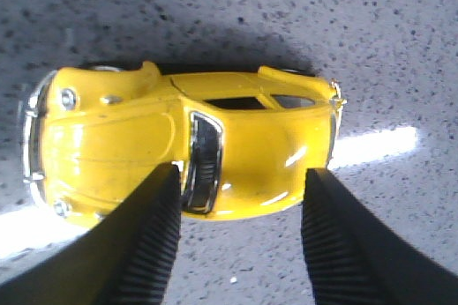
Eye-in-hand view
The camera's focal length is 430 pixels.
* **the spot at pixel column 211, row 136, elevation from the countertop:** 1.2 inches
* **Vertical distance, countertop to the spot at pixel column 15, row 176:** 0.0 inches
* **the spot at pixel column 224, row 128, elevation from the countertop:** 1.2 inches
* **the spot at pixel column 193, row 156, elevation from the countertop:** 1.1 inches
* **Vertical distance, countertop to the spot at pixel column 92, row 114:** 0.7 inches
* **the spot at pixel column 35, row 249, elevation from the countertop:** 0.0 inches
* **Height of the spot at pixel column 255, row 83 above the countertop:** 0.7 inches
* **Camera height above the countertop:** 5.1 inches
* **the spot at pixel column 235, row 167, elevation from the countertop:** 1.3 inches
